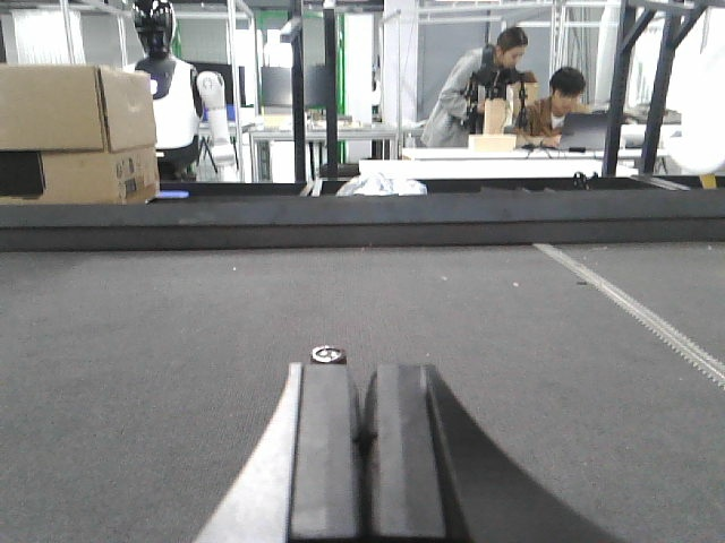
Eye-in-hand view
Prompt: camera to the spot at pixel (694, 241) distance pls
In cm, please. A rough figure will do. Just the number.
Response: 92

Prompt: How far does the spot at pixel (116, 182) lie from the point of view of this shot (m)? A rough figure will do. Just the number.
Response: 0.94

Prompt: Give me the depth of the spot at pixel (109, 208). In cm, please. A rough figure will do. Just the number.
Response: 90

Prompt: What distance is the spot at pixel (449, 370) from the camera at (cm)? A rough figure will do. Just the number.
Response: 51

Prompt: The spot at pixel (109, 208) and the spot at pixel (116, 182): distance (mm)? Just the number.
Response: 65

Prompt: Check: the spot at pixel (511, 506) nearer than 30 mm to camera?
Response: No.

